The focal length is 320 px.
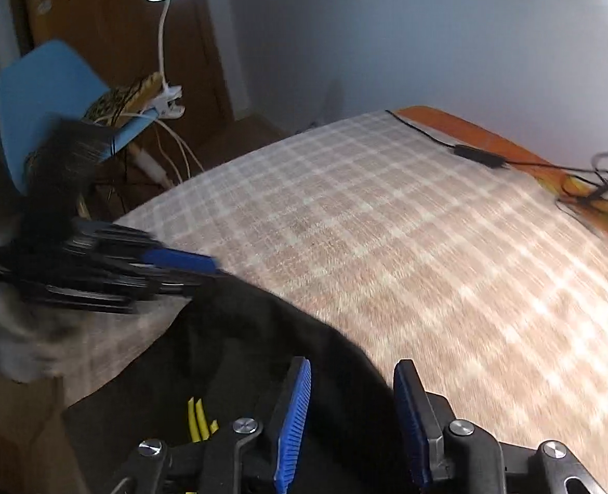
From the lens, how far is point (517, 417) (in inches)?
6.62

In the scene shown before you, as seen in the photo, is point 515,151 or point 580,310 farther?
point 515,151

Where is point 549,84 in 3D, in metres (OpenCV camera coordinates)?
(0.310, -0.233, 0.307)

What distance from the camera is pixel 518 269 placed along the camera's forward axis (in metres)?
0.264

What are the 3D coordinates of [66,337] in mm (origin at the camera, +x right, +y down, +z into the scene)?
(-269, 89, 288)

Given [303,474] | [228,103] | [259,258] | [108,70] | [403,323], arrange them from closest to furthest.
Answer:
[303,474] → [403,323] → [259,258] → [108,70] → [228,103]

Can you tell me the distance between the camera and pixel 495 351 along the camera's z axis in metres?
0.209

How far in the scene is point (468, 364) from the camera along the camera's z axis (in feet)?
0.675

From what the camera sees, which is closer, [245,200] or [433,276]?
[433,276]

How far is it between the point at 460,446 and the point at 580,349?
0.766ft

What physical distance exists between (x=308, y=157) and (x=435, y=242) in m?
0.245

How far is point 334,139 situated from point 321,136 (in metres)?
0.030

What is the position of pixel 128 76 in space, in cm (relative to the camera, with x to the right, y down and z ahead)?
(-86.6, -84.6, 127.6)

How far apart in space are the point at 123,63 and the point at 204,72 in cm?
44.4

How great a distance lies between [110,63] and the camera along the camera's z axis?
3.932ft

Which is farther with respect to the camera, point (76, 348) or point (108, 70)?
point (108, 70)

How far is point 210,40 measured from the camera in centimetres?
138.9

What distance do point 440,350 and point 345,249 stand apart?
13.4 centimetres

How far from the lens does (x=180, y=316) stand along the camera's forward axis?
27.3cm

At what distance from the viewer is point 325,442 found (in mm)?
184

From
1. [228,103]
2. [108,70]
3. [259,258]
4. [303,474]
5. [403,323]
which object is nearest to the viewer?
[303,474]

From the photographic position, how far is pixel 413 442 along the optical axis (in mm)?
70

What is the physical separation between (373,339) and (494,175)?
0.304 metres
